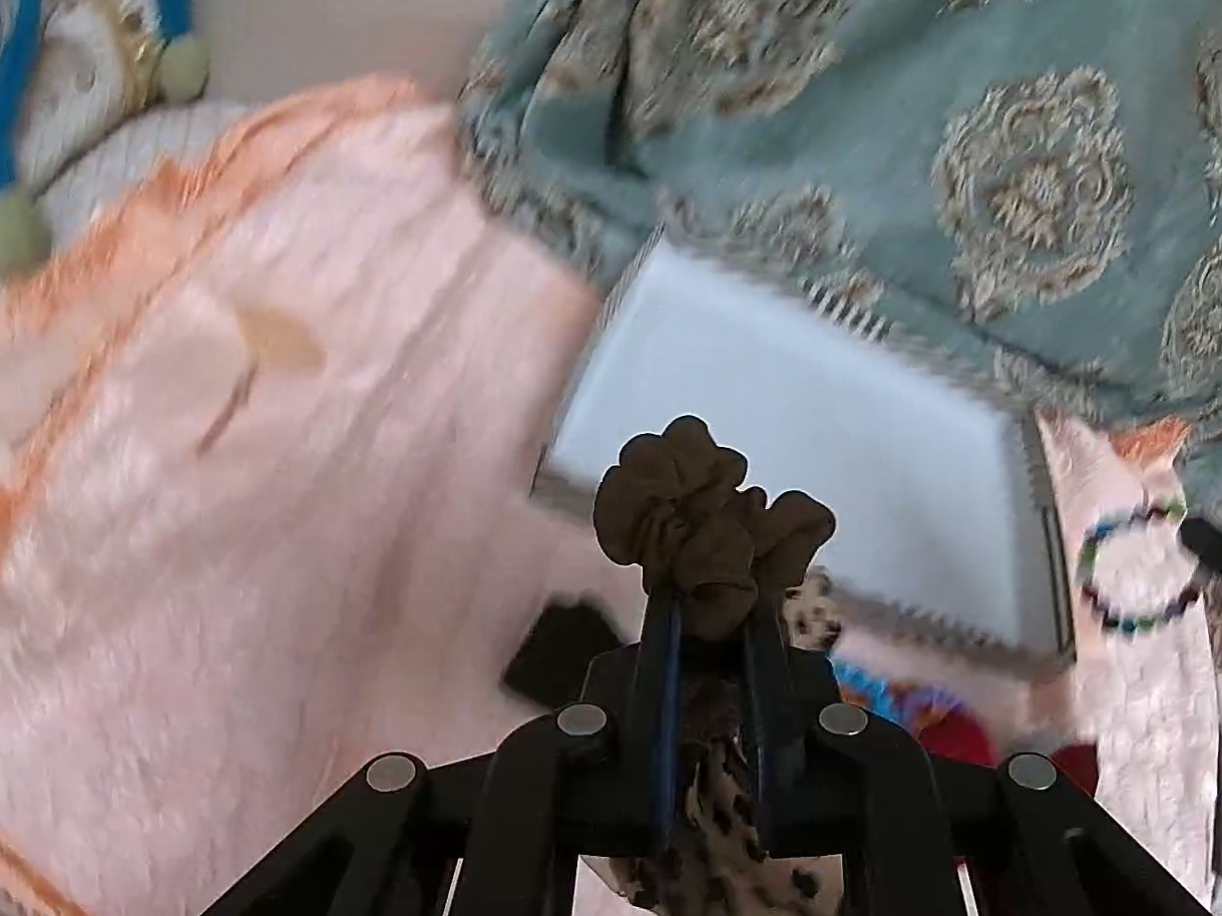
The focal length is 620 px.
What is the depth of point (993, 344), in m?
0.524
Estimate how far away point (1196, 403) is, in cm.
59.5
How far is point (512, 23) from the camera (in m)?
0.352
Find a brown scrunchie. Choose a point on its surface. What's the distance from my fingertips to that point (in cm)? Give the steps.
Where the fingertips would meet: pixel (703, 618), depth ≈ 13.1 cm
Brown scrunchie: pixel (676, 512), depth ≈ 13.9 cm
Forward = object depth − fingertip depth = 13.9 − 13.1 = 0.8 cm
Right of the fingertips ≈ -0.6 cm
Down from the fingertips ≈ -2.2 cm
Straight-line distance = √(forward² + right² + down²) = √(0.8² + (-0.6)² + (-2.2)²) = 2.4 cm
